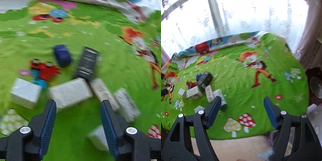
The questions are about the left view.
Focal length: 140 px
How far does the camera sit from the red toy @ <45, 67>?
Close to 270 mm.
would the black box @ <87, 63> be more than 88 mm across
no
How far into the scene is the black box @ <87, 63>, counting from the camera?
Maybe 296 mm.
